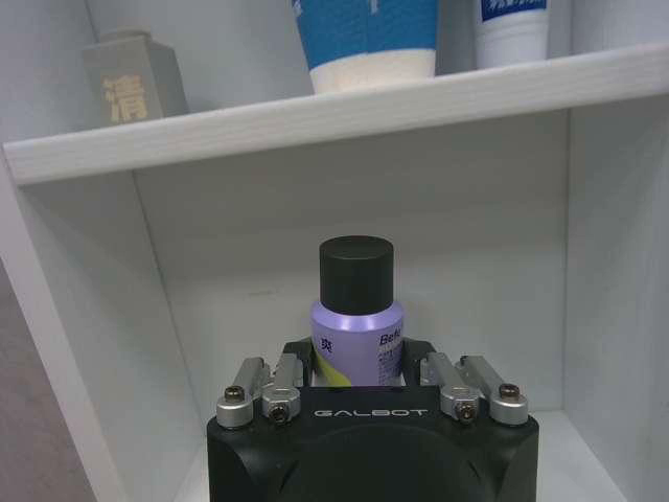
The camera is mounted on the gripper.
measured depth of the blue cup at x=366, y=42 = 15.4 centimeters.
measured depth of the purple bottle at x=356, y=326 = 18.3 centimeters.
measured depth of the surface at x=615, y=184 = 19.9 centimeters.
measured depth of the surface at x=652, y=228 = 17.7 centimeters.
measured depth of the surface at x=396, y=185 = 23.0 centimeters.
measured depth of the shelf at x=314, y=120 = 15.4 centimeters.
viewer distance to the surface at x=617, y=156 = 19.9 centimeters.
